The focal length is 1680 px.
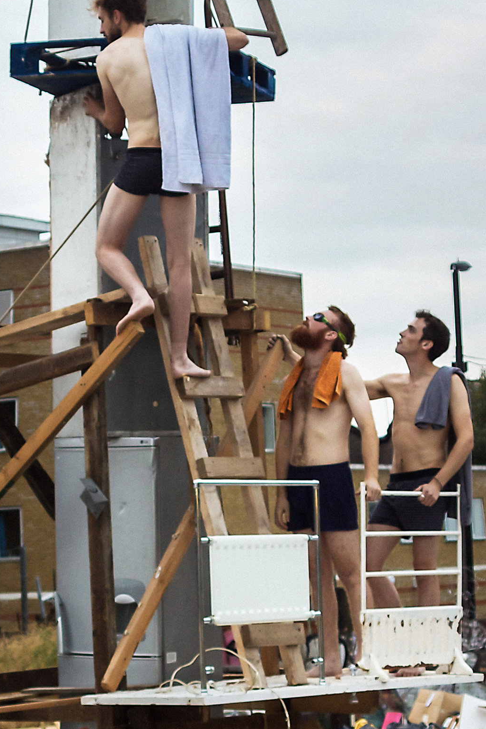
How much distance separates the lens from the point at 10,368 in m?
10.1

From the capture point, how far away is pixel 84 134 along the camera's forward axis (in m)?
10.4

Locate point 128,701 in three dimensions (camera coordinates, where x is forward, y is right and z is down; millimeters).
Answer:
(8417, -579, 1709)

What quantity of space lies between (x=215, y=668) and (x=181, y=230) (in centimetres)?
258

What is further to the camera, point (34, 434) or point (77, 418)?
point (77, 418)

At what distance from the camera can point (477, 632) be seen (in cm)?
2605

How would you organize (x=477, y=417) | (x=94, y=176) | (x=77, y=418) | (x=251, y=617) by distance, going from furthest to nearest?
(x=477, y=417) > (x=77, y=418) > (x=94, y=176) > (x=251, y=617)

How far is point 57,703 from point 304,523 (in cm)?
182

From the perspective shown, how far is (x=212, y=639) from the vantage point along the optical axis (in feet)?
32.8

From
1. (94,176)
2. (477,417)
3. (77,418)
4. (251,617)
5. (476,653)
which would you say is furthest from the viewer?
(477,417)

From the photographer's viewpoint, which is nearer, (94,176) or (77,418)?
(94,176)

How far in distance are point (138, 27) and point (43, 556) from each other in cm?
3001

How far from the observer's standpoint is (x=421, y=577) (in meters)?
9.95

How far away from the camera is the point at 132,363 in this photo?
10252 mm

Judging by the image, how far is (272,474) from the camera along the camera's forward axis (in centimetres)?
1429

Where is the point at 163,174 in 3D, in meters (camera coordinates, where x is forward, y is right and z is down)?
(9.08, -0.43, -1.02)

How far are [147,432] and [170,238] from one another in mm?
1448

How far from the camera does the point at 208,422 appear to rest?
10.1m

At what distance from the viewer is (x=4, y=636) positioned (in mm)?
31329

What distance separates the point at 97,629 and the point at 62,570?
157 centimetres

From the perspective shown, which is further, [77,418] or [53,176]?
[77,418]

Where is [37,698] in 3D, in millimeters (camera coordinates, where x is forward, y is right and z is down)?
(10386, -1289, 2094)

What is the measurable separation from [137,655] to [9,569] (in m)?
29.9
